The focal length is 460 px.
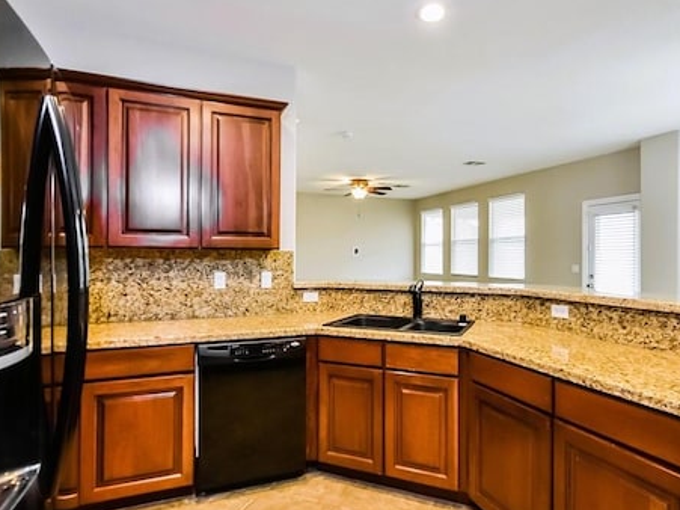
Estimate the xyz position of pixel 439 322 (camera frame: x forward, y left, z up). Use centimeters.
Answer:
(297, -64, -43)

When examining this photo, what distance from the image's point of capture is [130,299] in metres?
2.96

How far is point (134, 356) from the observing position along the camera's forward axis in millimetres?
2368

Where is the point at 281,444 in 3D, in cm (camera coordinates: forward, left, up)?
(264, 33, -107)

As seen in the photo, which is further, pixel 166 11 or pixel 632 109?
pixel 632 109

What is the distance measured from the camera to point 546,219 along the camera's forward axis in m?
6.85

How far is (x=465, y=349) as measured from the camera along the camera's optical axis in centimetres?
236

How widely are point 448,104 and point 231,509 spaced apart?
346cm

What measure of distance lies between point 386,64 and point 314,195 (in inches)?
262

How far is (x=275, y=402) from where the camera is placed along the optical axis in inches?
103

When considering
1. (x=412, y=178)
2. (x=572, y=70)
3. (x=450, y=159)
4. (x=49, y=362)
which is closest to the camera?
(x=49, y=362)

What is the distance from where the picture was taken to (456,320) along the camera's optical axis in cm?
299

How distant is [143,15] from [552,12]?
89.2 inches

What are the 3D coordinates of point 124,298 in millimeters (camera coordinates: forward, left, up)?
(2946, 1349, -266)

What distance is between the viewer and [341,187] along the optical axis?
8.89 metres

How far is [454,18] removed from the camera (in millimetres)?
2556

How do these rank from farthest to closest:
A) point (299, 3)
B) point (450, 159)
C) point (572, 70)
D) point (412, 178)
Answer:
1. point (412, 178)
2. point (450, 159)
3. point (572, 70)
4. point (299, 3)

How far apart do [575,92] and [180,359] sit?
11.6ft

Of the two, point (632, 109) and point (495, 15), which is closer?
point (495, 15)

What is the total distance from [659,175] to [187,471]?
5.36 m

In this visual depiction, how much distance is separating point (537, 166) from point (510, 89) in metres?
3.43

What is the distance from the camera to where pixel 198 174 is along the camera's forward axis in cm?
284
